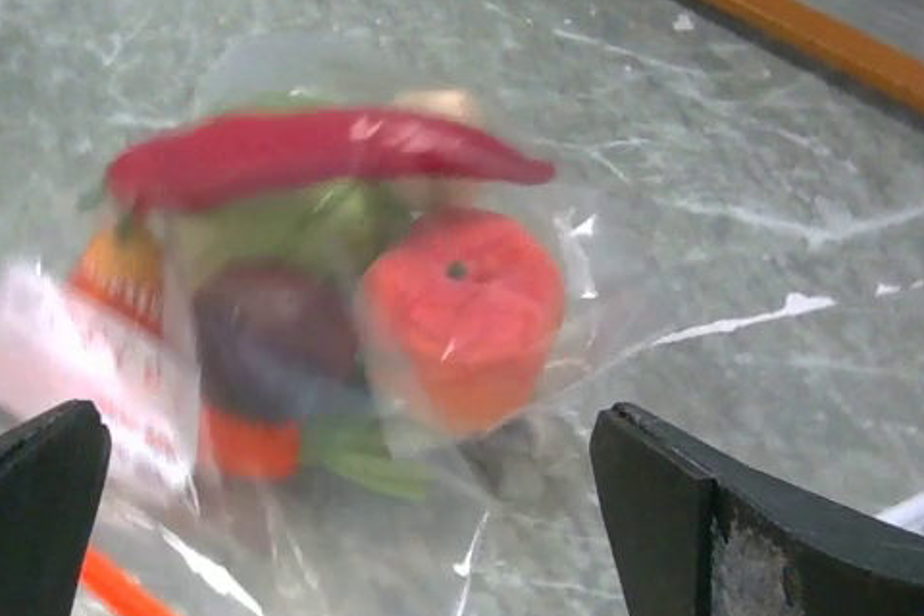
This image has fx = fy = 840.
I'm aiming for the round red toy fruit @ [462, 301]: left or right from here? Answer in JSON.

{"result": "right"}

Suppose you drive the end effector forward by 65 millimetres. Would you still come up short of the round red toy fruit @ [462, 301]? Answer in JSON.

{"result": true}

